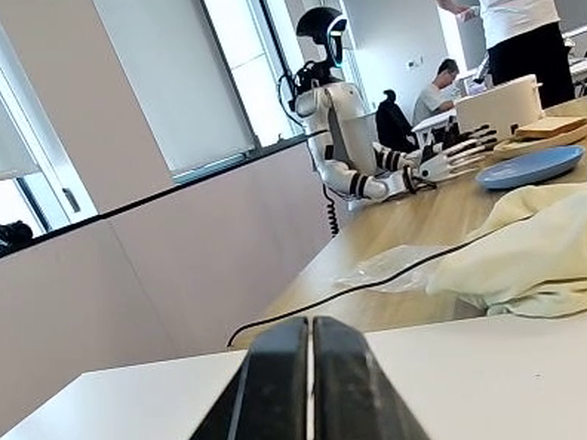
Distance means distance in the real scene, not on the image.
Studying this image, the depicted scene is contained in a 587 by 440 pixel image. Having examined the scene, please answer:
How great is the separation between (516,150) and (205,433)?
1.110 metres

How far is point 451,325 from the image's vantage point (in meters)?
0.402

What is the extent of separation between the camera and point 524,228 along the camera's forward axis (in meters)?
0.408

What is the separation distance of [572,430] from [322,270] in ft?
1.730

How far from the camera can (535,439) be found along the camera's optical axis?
0.811 feet

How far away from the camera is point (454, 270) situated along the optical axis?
17.12 inches

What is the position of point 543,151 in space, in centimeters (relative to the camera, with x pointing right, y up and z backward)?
(48.0, 12.8, -89.0)

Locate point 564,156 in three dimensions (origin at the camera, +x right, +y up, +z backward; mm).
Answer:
(473, 109, -808)

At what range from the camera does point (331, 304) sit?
59.0cm

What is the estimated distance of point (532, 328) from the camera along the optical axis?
353mm

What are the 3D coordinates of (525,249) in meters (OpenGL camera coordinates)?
(0.204, -0.027, -0.394)

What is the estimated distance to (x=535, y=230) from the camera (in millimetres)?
399

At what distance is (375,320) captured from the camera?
485mm

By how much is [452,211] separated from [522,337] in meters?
0.509

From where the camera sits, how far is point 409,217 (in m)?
0.901
